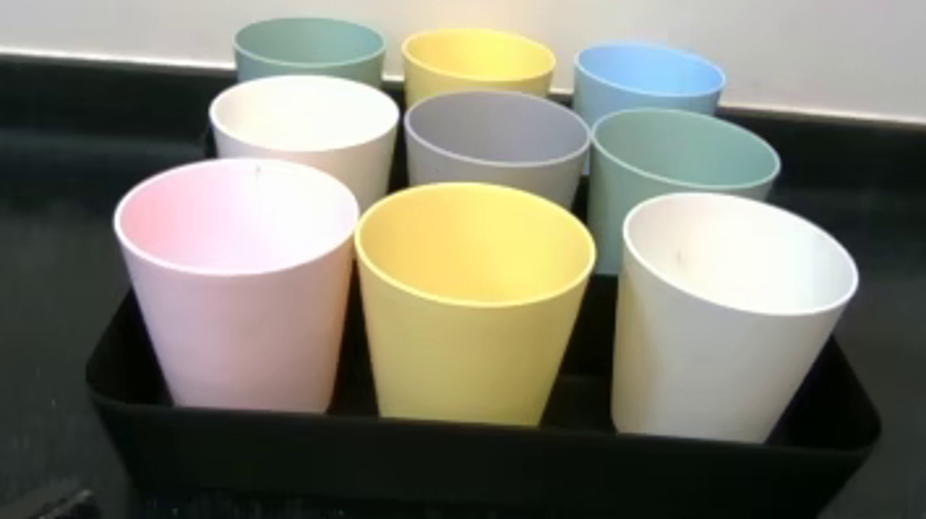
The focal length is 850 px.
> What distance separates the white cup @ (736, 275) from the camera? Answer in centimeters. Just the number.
30.6
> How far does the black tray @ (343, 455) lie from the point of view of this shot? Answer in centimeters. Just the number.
26.9
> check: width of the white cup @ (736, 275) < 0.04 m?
Nope.
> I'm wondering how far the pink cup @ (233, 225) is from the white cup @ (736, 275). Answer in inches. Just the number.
7.2
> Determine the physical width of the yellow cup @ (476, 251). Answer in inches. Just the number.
2.6
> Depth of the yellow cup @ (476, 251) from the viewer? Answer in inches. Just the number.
11.8
